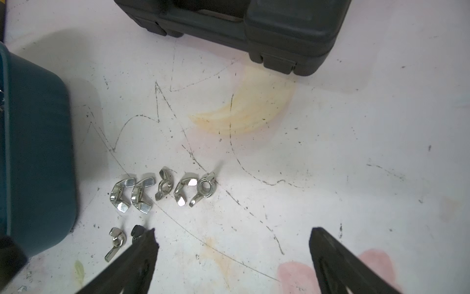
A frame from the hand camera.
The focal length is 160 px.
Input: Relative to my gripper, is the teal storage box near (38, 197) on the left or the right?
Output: Left
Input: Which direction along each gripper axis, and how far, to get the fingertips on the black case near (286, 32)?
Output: Right by 3.9 cm, then up by 10.2 cm, then forward by 8.1 cm
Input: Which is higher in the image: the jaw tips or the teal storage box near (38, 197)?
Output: The teal storage box near (38, 197)
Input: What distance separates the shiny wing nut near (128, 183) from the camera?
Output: 19.7 cm
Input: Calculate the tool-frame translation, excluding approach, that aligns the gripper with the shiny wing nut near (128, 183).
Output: Left by 12.7 cm, then down by 3.9 cm
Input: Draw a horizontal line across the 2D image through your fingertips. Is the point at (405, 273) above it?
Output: No
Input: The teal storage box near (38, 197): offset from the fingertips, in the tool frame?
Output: Left by 20.5 cm, then down by 3.6 cm, then forward by 6.7 cm
